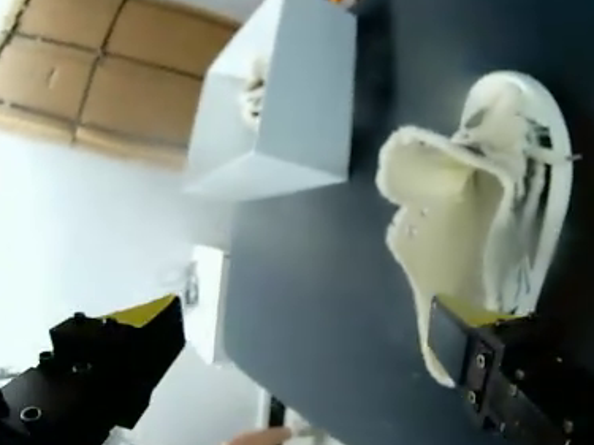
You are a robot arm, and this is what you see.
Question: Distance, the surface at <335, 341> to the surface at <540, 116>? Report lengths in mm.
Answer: 354 millimetres

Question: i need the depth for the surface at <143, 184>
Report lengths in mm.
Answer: 1427 millimetres

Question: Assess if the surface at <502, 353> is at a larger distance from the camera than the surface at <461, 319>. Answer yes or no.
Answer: no

